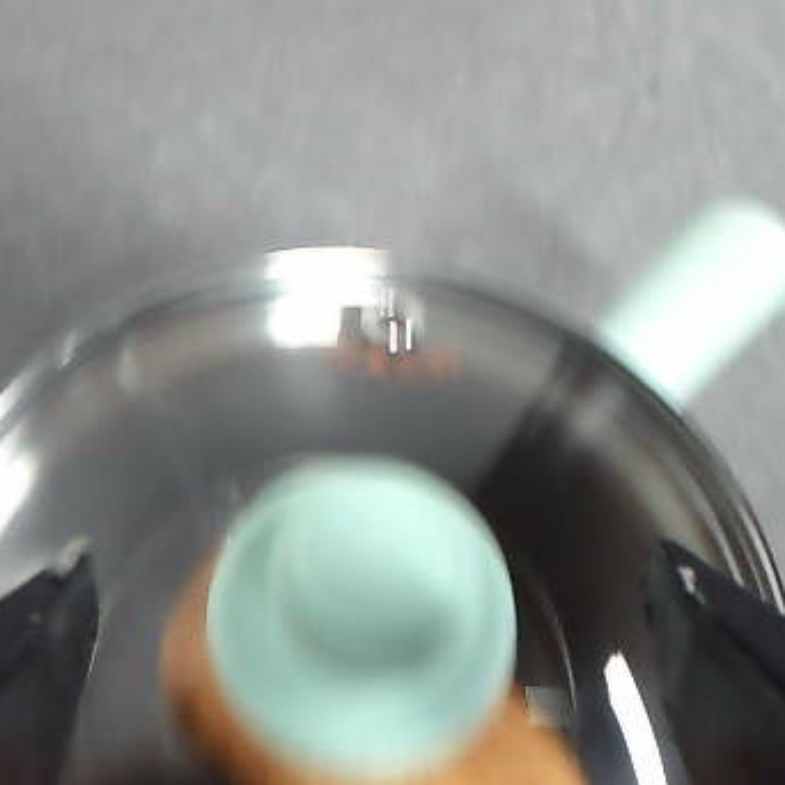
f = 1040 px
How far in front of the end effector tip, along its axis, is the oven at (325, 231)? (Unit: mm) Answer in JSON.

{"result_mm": null}

